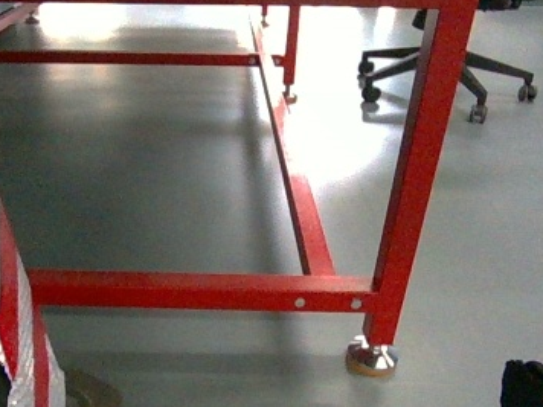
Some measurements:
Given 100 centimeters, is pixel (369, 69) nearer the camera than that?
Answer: no
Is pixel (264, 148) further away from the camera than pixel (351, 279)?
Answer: yes
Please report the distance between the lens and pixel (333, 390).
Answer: 87.1 centimeters
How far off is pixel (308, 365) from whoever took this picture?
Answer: 91.4 centimeters
